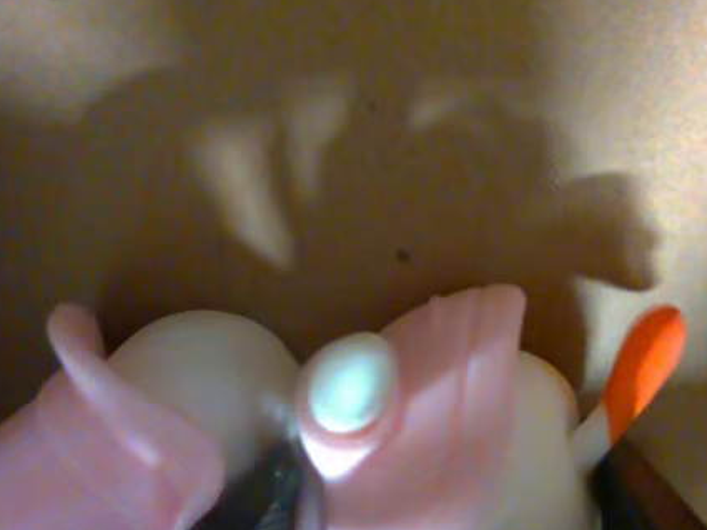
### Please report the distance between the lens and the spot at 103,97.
around 87 mm

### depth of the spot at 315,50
around 79 mm

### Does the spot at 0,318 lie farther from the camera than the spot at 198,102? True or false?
true

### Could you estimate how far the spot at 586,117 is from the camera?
around 77 mm

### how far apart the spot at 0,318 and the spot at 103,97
around 52 mm

